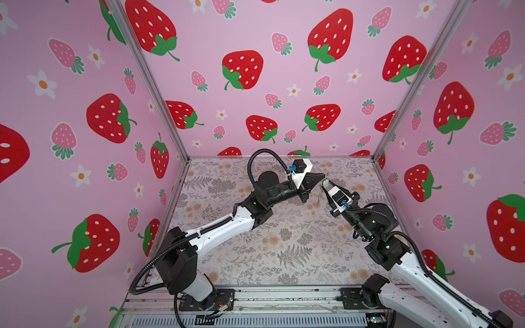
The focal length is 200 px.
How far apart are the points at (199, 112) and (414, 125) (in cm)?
106.7
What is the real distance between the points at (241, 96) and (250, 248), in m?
0.710
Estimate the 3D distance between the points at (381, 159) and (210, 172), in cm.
104.1
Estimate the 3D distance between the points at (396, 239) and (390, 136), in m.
0.783
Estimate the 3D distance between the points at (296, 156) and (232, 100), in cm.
52.6
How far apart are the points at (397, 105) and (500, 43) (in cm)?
43.0
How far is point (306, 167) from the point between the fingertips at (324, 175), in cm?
12.2
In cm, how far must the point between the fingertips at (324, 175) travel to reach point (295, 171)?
13.6
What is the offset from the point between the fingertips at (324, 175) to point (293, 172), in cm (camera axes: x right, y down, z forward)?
-10.8, -0.7, -8.4
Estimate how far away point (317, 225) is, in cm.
95.6
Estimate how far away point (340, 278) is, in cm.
80.6
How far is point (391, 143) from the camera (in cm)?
112.9
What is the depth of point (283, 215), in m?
0.989
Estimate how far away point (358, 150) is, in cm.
125.1
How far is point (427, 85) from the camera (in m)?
0.886
